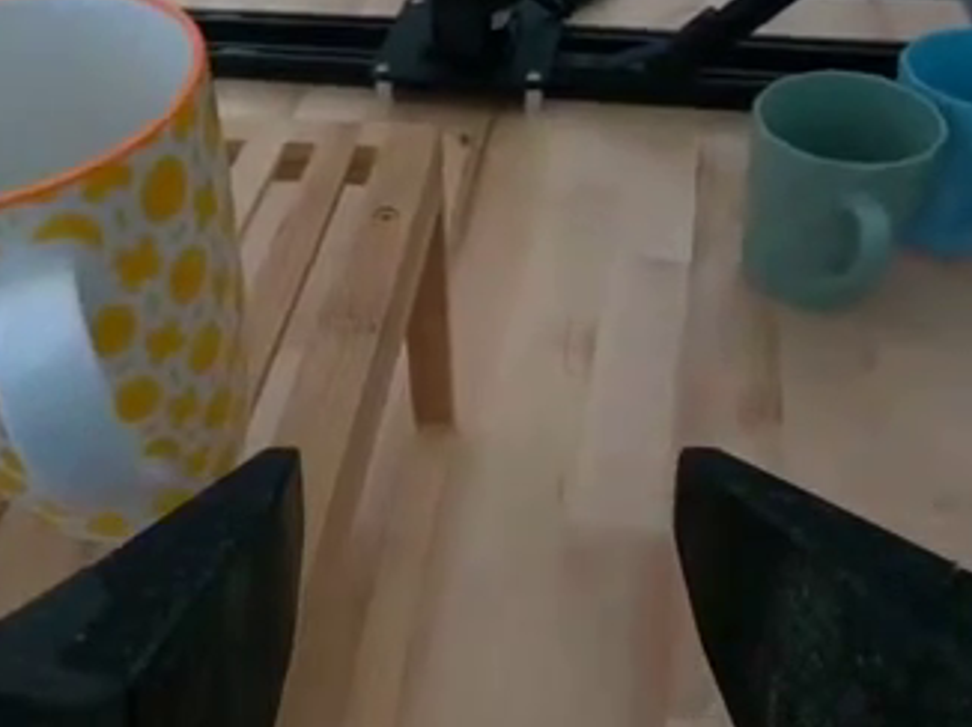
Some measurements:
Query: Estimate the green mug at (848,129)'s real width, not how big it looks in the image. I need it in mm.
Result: 78
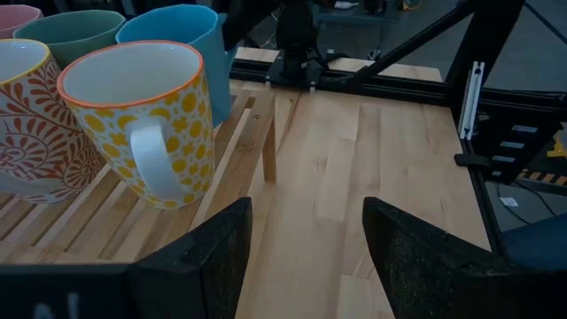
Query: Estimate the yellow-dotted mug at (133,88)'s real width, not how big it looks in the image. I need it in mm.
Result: 77
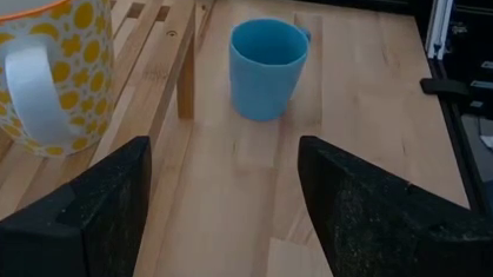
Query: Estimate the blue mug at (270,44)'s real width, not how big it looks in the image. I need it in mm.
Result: 78
